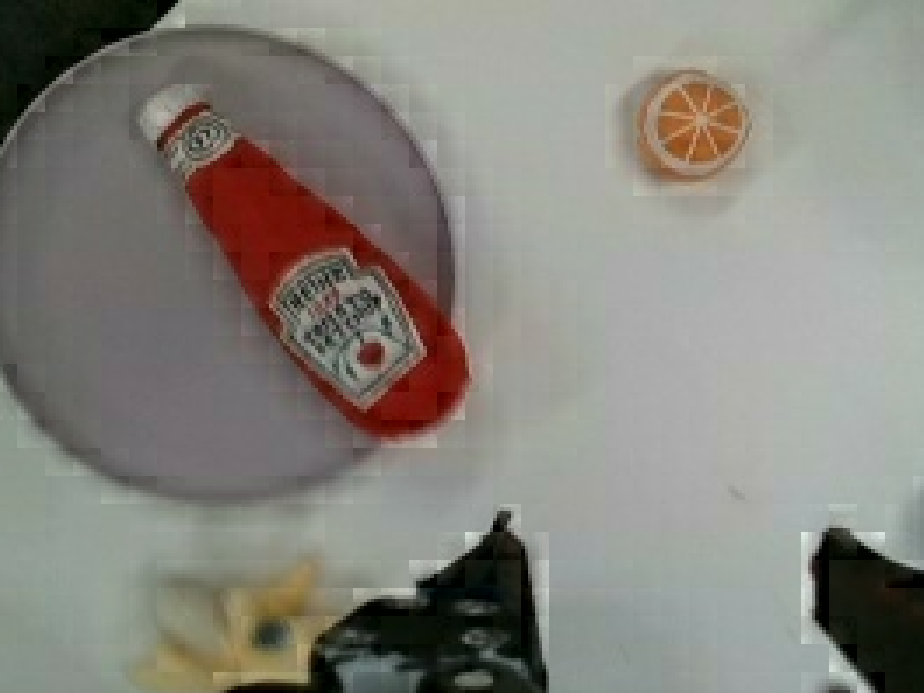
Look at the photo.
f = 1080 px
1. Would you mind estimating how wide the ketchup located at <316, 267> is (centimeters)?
Around 5.7 centimeters, I'd say.
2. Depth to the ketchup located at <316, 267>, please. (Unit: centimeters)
Maybe 49.3 centimeters.
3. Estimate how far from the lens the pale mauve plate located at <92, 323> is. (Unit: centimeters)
Depth: 53.3 centimeters.
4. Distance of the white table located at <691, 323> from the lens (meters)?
Around 0.553 meters.
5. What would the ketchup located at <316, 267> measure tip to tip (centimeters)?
Roughly 20.5 centimeters at its longest.
